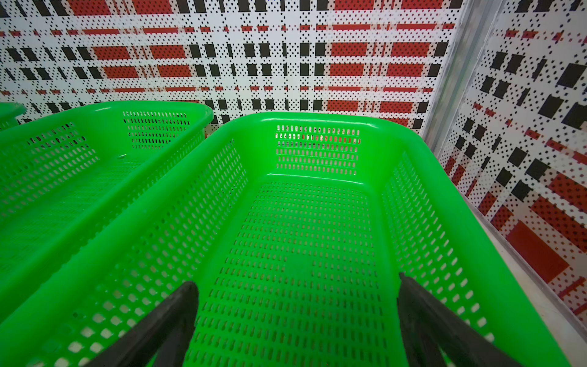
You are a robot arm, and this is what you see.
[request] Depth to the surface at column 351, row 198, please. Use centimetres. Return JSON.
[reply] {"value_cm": 31}
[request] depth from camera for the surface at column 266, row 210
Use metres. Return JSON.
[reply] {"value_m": 0.29}
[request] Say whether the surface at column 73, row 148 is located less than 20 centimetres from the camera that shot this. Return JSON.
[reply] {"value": false}
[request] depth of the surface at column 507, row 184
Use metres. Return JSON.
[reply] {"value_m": 0.31}
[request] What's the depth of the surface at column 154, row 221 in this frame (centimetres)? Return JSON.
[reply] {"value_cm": 17}
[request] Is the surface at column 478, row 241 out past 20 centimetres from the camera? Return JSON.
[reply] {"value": false}
